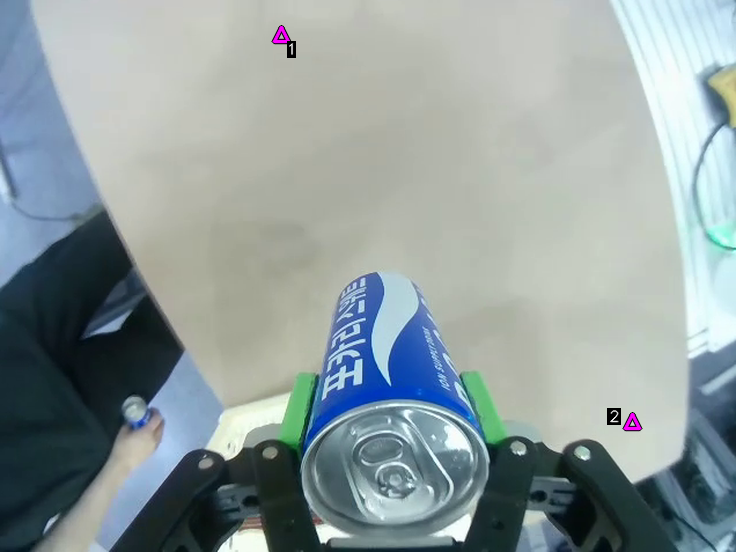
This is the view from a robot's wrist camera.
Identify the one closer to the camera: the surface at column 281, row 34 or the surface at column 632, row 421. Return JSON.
{"value": "surface at column 281, row 34"}

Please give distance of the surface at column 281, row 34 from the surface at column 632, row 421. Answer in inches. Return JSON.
{"value_in": 24.9}

